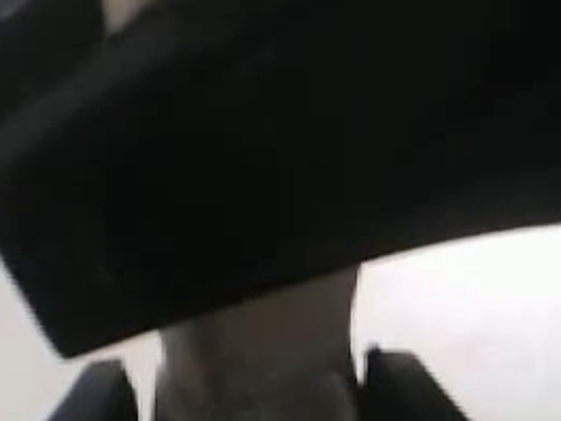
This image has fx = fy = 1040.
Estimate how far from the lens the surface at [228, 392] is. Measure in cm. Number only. 10.1
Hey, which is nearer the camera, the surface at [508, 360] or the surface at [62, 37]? surface at [62, 37]
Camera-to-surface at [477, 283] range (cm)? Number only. 40.7
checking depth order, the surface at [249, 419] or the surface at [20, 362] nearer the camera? surface at [249, 419]
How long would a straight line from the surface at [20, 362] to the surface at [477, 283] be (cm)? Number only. 17.3
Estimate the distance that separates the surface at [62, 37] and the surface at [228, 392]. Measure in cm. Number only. 4.1
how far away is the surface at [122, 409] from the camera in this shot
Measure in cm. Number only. 10.3
